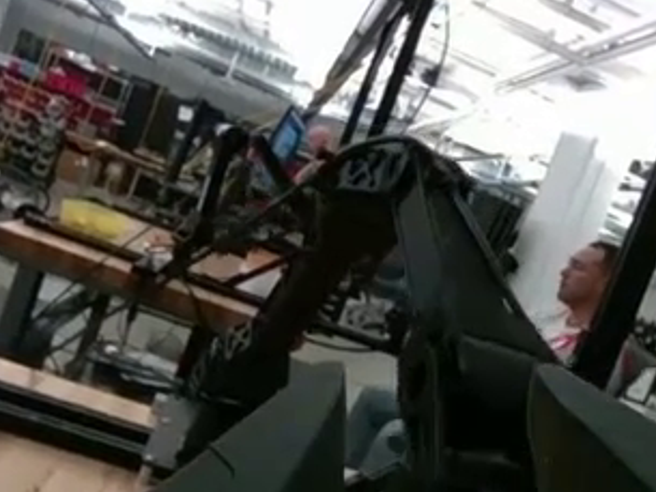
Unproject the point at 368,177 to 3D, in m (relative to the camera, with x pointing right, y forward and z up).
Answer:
(0.031, 0.516, 0.050)

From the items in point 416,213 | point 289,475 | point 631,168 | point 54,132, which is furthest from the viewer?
point 54,132

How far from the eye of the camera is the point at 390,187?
48.6 centimetres

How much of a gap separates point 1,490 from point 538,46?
15.371 feet

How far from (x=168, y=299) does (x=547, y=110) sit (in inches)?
151.18

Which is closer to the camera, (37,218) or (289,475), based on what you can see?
(289,475)

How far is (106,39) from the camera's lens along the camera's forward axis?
5.336 m

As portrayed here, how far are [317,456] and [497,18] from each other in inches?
197.91

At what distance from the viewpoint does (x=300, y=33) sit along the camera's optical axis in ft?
17.280

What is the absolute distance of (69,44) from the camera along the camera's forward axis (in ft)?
17.470

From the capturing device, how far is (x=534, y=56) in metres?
4.808

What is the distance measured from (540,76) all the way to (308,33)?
68.07 inches

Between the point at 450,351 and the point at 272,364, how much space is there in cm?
37.9

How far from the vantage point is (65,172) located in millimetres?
4913

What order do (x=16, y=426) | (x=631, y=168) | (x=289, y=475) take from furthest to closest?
(x=631, y=168)
(x=16, y=426)
(x=289, y=475)

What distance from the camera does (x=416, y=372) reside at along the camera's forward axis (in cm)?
34.8

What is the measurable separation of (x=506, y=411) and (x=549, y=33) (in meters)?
4.715

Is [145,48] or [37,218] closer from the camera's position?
[37,218]

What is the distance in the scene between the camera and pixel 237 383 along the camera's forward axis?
698 mm

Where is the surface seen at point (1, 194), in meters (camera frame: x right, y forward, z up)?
(-2.235, 4.998, 0.349)

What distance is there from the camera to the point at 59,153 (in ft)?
16.165

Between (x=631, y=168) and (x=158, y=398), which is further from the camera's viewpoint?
(x=631, y=168)

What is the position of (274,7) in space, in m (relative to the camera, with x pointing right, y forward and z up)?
(-0.384, 5.269, 1.757)
